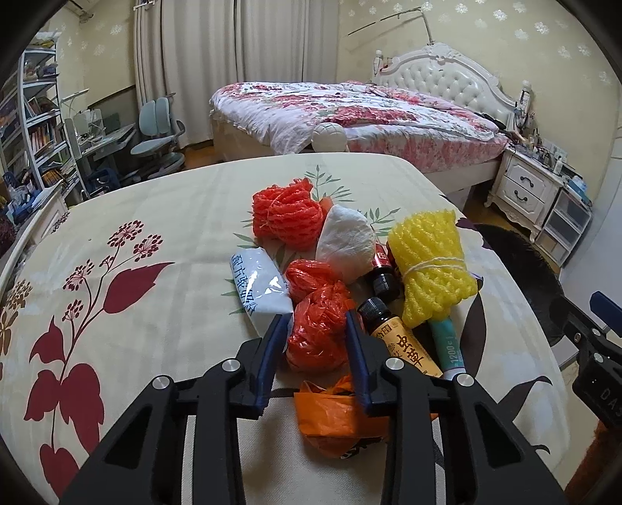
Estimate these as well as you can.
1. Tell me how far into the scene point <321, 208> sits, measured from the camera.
19.5 centimetres
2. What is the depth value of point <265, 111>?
77.9 centimetres
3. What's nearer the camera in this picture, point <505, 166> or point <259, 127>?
point <259, 127>
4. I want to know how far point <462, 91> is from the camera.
146.3 centimetres
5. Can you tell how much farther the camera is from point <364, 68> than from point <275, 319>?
222.2 centimetres
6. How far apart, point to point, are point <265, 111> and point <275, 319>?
91.8 centimetres
